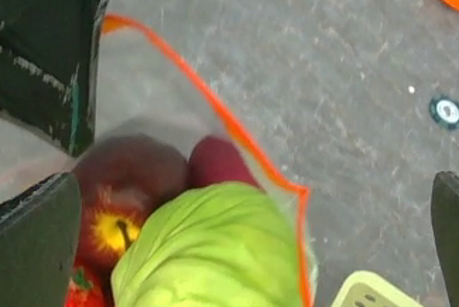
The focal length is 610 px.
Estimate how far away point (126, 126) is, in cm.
51.5
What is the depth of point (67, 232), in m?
0.136
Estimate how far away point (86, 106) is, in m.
0.255
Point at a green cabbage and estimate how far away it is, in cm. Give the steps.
Location: (205, 277)
Opposite edges: (114, 302), (299, 289)
Size in the image = √((299 − 114)² + (302 − 289)²) = 185 px
Actual size ≈ 7.8 cm
Distance = focal length × actual size ÷ size in the image = 610 × 7.8 ÷ 185 = 25.7 cm
